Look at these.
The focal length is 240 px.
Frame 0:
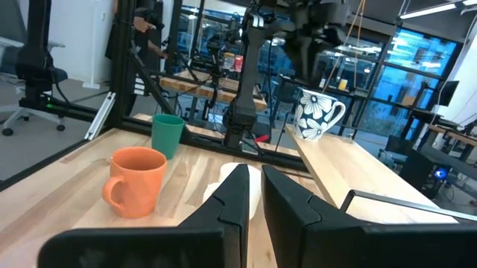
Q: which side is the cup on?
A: right
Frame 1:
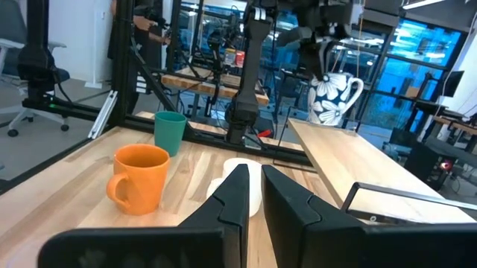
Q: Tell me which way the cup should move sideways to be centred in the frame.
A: right
